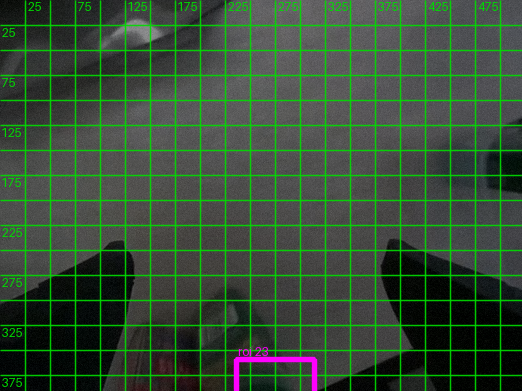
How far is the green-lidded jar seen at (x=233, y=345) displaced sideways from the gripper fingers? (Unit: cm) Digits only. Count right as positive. -0.6
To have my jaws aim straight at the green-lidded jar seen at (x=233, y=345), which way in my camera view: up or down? down
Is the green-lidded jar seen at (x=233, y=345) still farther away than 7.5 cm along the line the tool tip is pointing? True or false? false
